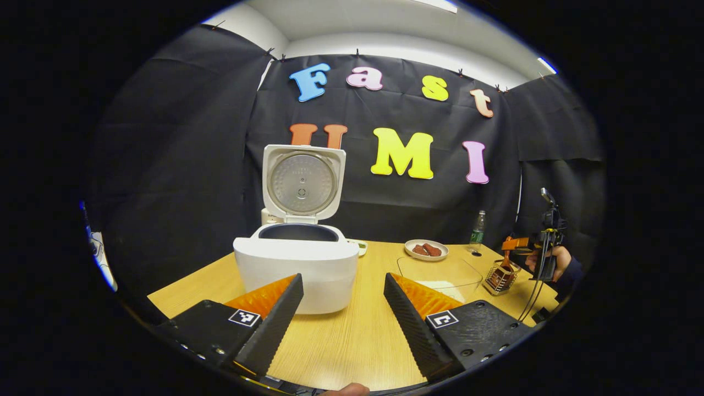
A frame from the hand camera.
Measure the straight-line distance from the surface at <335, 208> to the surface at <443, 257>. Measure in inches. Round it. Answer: About 18in.
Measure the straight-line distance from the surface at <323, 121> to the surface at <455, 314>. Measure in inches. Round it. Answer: About 39in.
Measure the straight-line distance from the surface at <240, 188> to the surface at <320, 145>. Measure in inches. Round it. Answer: About 21in.
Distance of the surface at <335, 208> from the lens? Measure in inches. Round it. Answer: About 21in.
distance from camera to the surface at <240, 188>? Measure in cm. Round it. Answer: About 84cm.
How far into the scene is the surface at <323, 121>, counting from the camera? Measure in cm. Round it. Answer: About 85cm.
